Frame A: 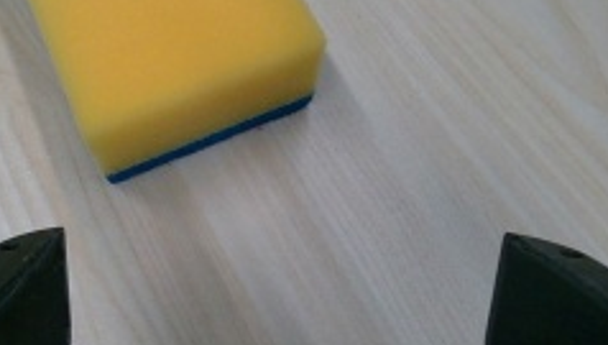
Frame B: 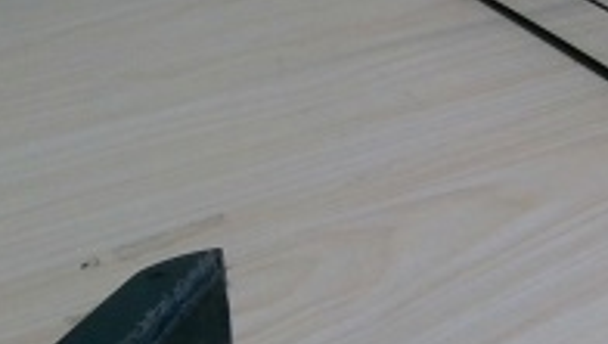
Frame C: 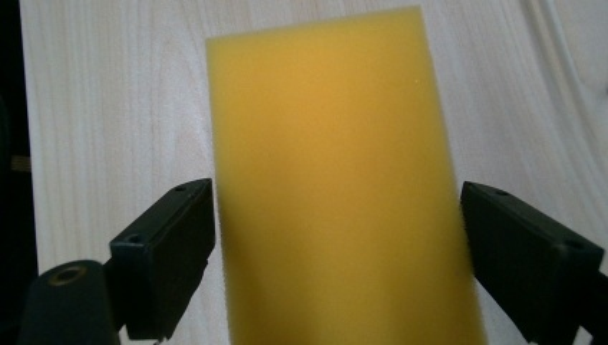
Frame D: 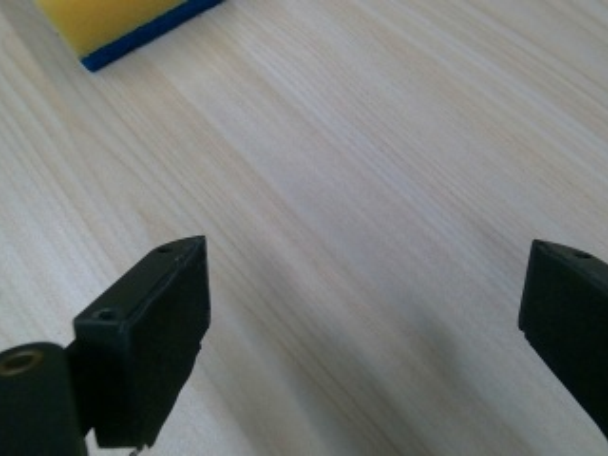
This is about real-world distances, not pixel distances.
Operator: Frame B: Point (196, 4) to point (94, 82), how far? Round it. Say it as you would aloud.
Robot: ten centimetres
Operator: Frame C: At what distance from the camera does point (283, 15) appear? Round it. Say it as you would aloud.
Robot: fourteen centimetres
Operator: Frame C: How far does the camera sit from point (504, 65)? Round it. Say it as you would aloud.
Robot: twelve centimetres
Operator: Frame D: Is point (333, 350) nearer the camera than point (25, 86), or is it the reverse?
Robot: point (333, 350)
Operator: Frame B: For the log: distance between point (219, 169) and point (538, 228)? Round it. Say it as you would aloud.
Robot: thirteen centimetres
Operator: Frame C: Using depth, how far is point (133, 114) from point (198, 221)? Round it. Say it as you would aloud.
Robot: eight centimetres
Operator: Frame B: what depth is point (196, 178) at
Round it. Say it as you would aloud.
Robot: twenty-nine centimetres
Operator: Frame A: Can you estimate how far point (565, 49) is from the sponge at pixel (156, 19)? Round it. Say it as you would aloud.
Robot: fourteen centimetres
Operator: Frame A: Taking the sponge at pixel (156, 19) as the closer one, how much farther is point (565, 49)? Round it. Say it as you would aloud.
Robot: five centimetres
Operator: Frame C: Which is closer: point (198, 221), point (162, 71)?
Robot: point (198, 221)
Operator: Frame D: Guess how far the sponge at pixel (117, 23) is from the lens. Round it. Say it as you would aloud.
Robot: fifteen centimetres
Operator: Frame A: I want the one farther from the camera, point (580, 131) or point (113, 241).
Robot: point (580, 131)
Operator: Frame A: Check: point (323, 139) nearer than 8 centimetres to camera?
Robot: no
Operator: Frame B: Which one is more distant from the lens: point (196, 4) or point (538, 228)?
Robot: point (196, 4)
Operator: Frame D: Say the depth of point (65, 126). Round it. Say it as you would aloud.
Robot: sixteen centimetres
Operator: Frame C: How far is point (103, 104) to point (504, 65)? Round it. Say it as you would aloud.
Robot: seventeen centimetres
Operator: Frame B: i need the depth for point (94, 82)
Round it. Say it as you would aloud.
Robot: thirty-six centimetres
